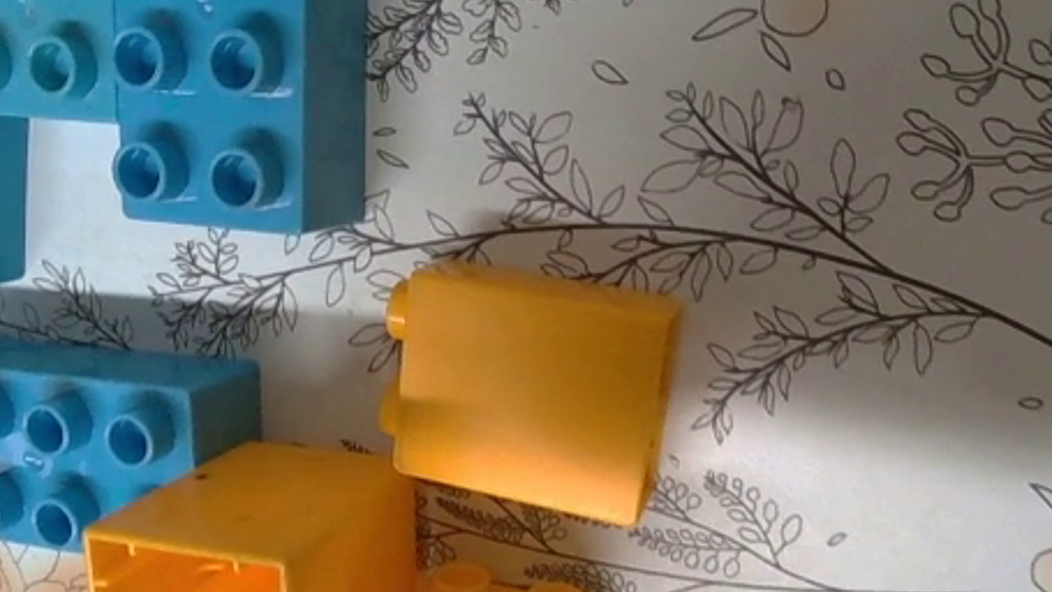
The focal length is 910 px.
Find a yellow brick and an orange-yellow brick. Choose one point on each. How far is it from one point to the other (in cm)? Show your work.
Yellow brick: pixel (269, 523), depth ≈ 12.3 cm
Orange-yellow brick: pixel (526, 396), depth ≈ 12.9 cm
Gap across the image ≈ 3.9 cm
Depth gap = 12.9 - 12.3 = 0.6 cm
Straight-line distance = sqrt(gap across the image^2 + depth gap^2) = sqrt(3.9^2 + 0.6^2) = 3.9 cm
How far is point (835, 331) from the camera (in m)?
0.132
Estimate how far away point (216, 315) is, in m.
0.159
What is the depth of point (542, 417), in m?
0.129
